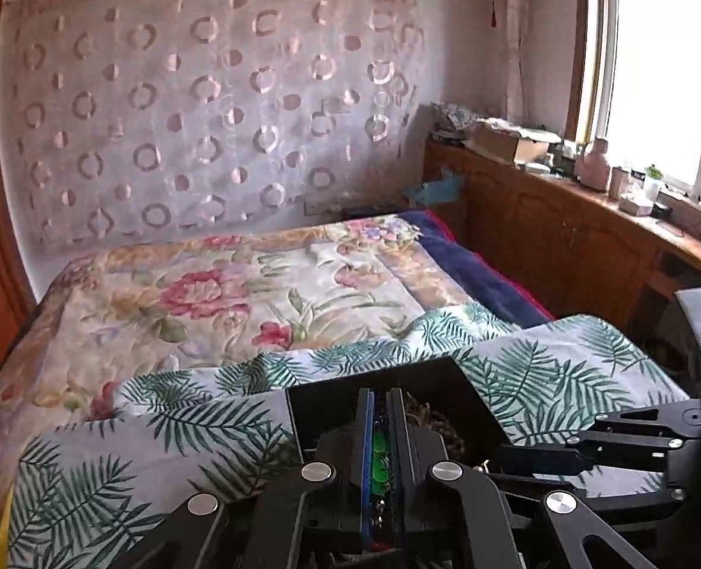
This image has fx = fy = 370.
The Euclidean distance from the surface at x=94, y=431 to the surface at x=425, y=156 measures 2.219 m.
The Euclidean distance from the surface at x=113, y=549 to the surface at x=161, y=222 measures 1.898 m.
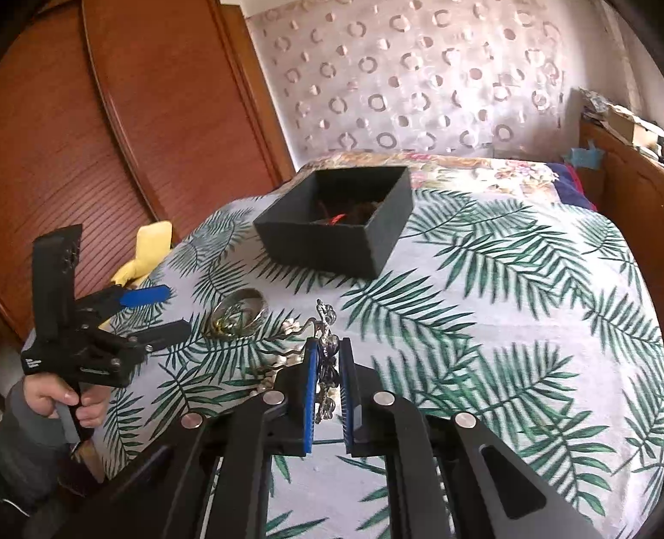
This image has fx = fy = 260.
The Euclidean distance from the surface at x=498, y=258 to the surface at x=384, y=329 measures 0.128 m.
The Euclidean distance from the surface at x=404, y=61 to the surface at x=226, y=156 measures 1.431 m.
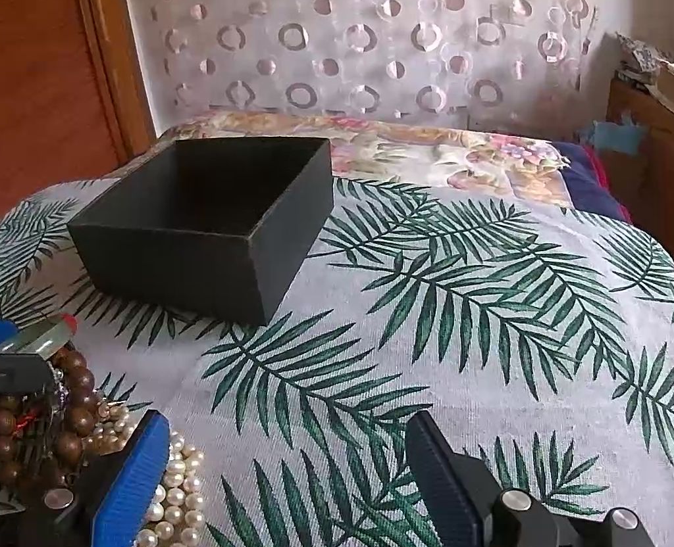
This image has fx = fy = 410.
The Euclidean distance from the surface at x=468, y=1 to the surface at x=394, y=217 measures 1.845 m.
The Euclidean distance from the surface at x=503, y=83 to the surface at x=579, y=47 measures 0.472 m.
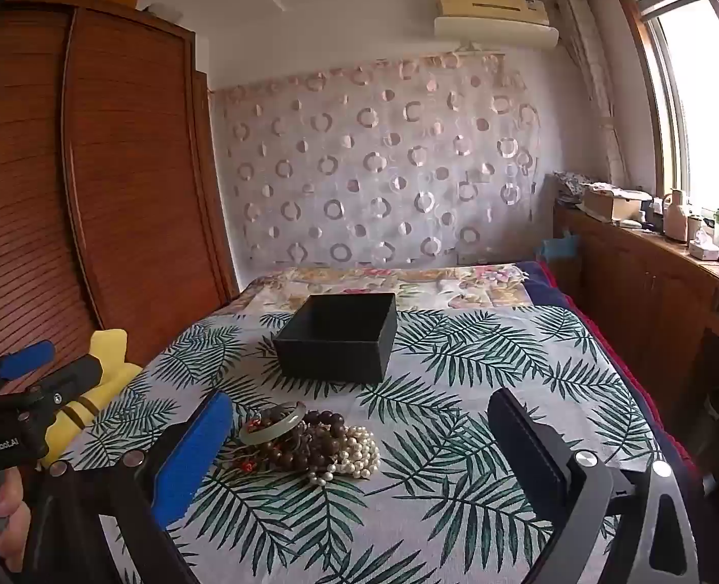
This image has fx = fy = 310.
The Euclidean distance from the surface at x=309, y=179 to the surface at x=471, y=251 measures 1.273 m.
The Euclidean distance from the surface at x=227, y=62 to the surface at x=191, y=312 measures 2.060 m.
